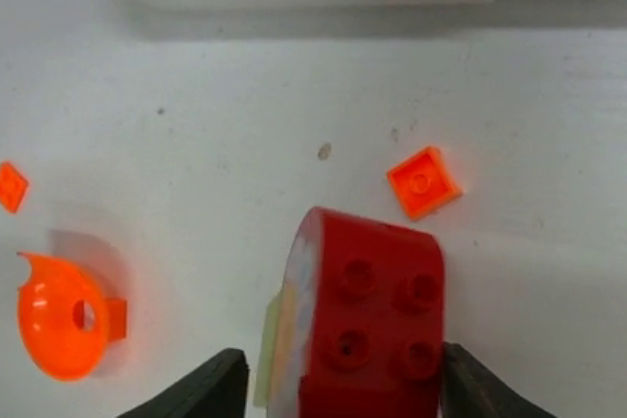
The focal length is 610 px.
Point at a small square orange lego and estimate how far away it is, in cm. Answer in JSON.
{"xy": [423, 186], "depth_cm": 18.0}
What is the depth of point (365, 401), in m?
0.13
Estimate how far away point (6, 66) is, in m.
0.25
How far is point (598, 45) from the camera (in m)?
0.16
